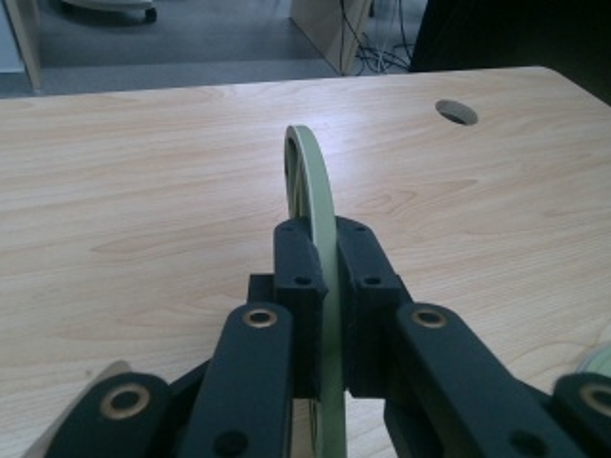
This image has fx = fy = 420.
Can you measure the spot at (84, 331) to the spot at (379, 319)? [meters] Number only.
0.20

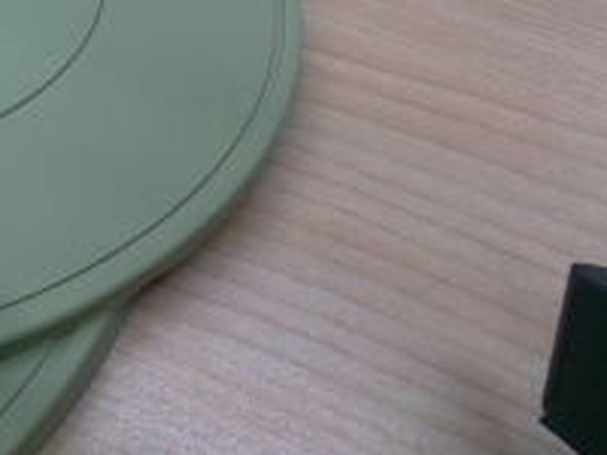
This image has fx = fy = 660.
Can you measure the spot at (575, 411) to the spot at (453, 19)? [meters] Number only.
0.10

